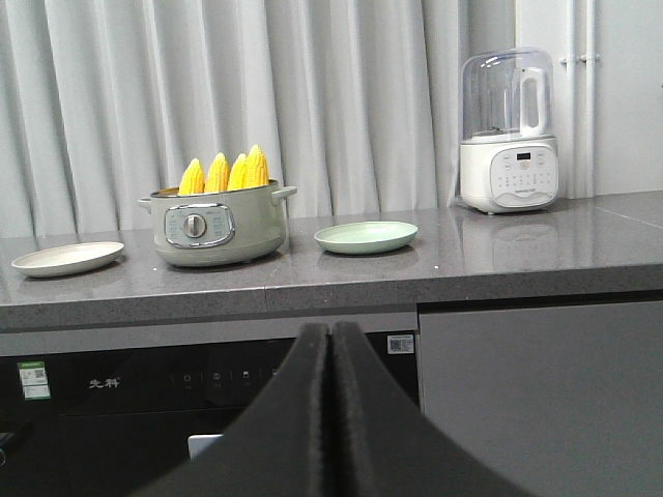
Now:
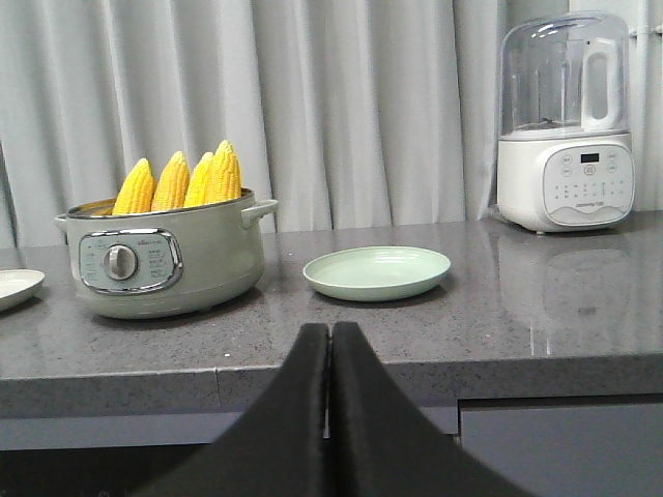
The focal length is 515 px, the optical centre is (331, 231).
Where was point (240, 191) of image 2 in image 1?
[268, 180]
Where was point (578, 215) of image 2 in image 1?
[517, 199]
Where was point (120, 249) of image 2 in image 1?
[195, 216]
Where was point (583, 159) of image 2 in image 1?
[519, 157]
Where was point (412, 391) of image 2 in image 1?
[388, 299]
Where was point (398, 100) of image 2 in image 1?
[383, 113]
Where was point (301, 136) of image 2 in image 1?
[308, 141]
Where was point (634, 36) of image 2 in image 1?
[564, 63]
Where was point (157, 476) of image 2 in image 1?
[224, 362]
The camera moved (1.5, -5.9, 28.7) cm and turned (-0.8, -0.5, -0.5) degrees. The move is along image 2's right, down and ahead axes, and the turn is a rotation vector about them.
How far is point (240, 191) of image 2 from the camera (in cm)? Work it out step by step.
In image 1: (268, 180)
Lens distortion: small
With the camera's turn undone = (268, 180) rotated by (0.8, 0.5, 0.5) degrees = (273, 172)
Parallax in x = 273 - 240 = 33 px
Pixels from centre = 273 - 331 = -58 px
Depth = (focal length * move right - pixels from centre * move ahead) / parallax = (515 * 1.5 - (-58) * 28.7) / 33 = (772.5 - (-1664.6)) / 33 = 2437.1 / 33 = 73.9 cm
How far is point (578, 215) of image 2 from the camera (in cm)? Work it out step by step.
In image 1: (517, 199)
Lens distortion: small
With the camera's turn undone = (517, 199) rotated by (0.8, 0.5, 0.5) degrees = (523, 193)
Parallax in x = 523 - 578 = -55 px
Pixels from centre = 523 - 331 = 192 px
Depth = (focal length * move right - pixels from centre * move ahead) / parallax = (515 * 1.5 - 192 * 28.7) / (-55) = (772.5 - 5510.4) / (-55) = -4737.9 / (-55) = 86.1 cm
